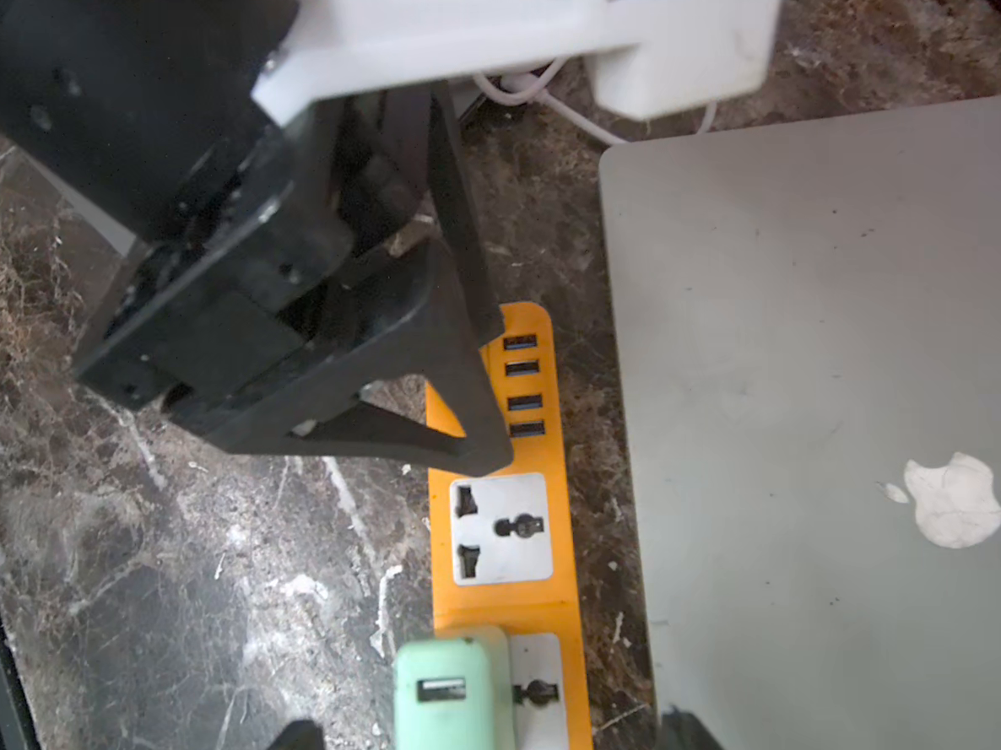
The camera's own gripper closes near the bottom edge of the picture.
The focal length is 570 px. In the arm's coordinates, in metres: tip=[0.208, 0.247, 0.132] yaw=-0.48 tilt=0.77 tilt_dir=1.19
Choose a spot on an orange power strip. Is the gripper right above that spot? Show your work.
Orange power strip: at (528, 608)
Spot straight below the gripper: (511, 697)
Error right in the image ~ 0.004 m
Error up in the image ~ 0.021 m
Image right, in the arm's axes = (cos(yaw), sin(yaw)) = (cos(-0.48), sin(-0.48)) = (0.887, -0.462)
Image up, in the arm's axes = (-sin(yaw), cos(yaw)) = (0.462, 0.887)
Move = error right * image right + error up * image up = 0.004 * (0.887, -0.462) + 0.021 * (0.462, 0.887) = (0.013, 0.017) m
New position = tip + move = (0.208, 0.247) + (0.013, 0.017) = (0.221, 0.264) m
Distance to move = sqrt(0.013**2 + 0.017**2) = 0.021 m
Lined up (within 0.02 m)? 0.021 >= 0.02, so no
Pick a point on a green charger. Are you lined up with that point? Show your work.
Green charger: at (455, 696)
Spot straight below the gripper: (511, 697)
Error right in the image ~ -0.013 m
Error up in the image ~ 0.001 m
Image right, in the arm's axes = (cos(yaw), sin(yaw)) = (cos(-0.48), sin(-0.48)) = (0.887, -0.462)
Image up, in the arm's axes = (-sin(yaw), cos(yaw)) = (0.462, 0.887)
Move = error right * image right + error up * image up = -0.013 * (0.887, -0.462) + 0.001 * (0.462, 0.887) = (-0.011, 0.007) m
New position = tip + move = (0.208, 0.247) + (-0.011, 0.007) = (0.197, 0.254) m
Distance to move = sqrt((-0.011)**2 + 0.007**2) = 0.013 m
Lined up (within 0.02 m)? 0.013 < 0.02, so yes
